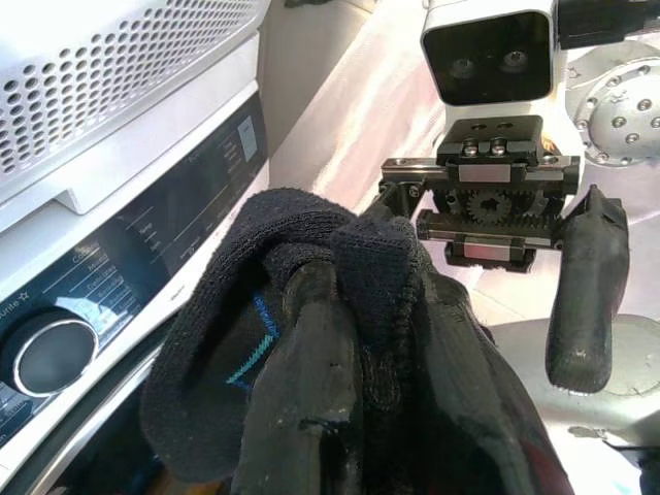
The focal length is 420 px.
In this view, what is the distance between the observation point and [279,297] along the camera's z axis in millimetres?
102

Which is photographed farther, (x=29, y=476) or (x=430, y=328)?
(x=29, y=476)

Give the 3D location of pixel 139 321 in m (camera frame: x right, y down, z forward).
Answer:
(-0.150, 0.058, 0.323)

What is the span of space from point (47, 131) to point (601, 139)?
0.26 meters

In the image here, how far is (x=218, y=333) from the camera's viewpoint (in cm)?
10.9

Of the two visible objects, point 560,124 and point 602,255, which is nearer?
point 602,255

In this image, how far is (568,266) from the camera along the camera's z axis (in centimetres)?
12.5

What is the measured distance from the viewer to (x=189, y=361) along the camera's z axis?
0.362ft

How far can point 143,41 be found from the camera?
20.1cm

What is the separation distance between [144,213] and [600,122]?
0.28 m

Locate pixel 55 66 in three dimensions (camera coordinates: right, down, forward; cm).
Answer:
(-11.0, -7.1, 16.4)

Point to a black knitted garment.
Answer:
(340, 310)

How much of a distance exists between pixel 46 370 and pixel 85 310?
1.59 inches

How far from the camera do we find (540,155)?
0.489 ft

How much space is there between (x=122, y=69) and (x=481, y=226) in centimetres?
18.2

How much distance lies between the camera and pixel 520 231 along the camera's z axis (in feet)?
0.51

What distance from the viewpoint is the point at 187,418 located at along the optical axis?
118mm

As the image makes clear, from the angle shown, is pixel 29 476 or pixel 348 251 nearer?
pixel 348 251
